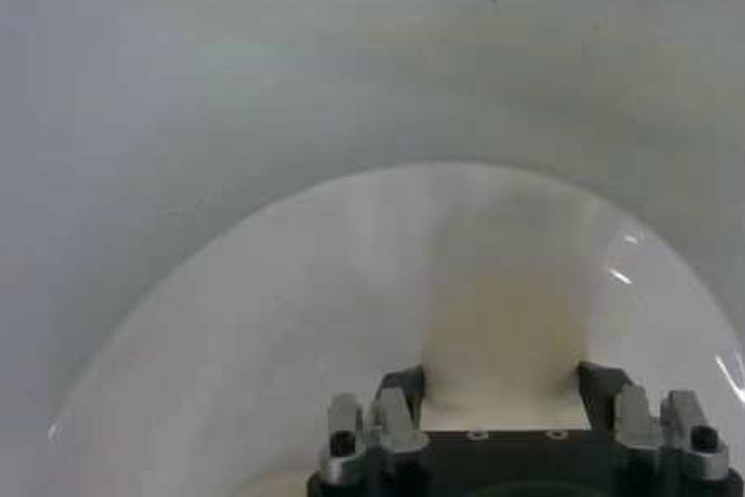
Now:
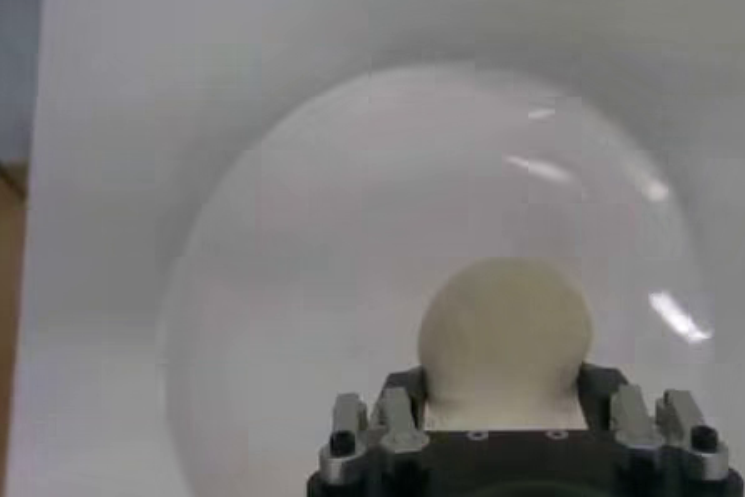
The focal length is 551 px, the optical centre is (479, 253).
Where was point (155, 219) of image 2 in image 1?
[37, 367]
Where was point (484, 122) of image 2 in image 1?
[494, 235]
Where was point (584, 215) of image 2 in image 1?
[620, 351]
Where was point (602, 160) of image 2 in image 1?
[647, 283]
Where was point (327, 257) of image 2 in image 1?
[276, 415]
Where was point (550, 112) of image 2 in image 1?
[582, 222]
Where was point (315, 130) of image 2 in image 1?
[262, 251]
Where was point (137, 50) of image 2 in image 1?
[19, 137]
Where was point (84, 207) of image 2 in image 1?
out of view
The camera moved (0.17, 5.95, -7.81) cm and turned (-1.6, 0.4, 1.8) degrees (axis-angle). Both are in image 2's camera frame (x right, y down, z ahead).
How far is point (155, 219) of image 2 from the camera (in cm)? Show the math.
Same point in image 1: (37, 367)
Lens distortion: small
With the camera's turn undone = (37, 367) rotated by (1.6, -0.4, -1.8) degrees = (37, 365)
Parallax in y = 365 − 219 = 146 px
Pixels from centre = 365 − 253 = 112 px
Depth = (focal length × move down − pixels from centre × move ahead) / parallax = (551 × 5.95 − 112 × (-7.81)) / 146 = (3278.45 − (-874.72)) / 146 = 4153.17 / 146 = 28.4 cm
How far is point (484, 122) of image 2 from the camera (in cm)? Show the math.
Same point in image 1: (494, 235)
Lens distortion: small
With the camera's turn undone = (494, 235) rotated by (1.6, -0.4, -1.8) degrees = (489, 219)
Parallax in y = 219 − 122 = 97 px
Pixels from centre = 219 − 253 = -34 px
Depth = (focal length × move down − pixels from centre × move ahead) / parallax = (551 × 5.95 − (-34) × (-7.81)) / 97 = (3278.45 − 265.54) / 97 = 3012.91 / 97 = 31.1 cm
